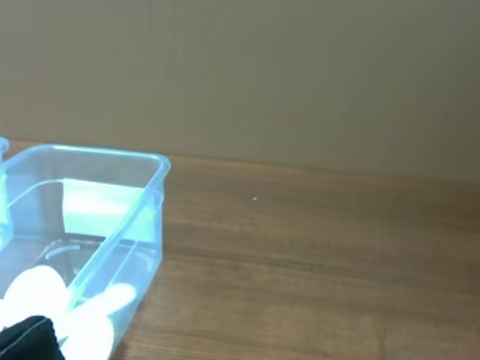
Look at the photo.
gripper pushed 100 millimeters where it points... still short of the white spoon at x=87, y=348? yes
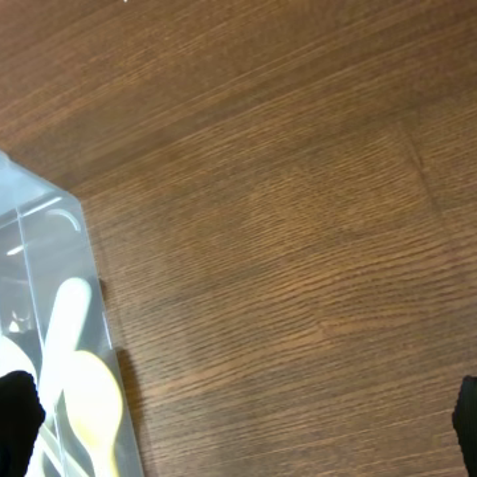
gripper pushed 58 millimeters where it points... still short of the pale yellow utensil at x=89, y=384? yes
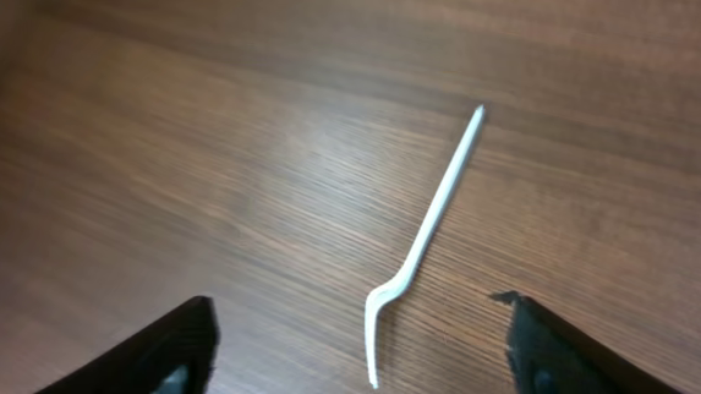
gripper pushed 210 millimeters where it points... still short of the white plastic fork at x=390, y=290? no
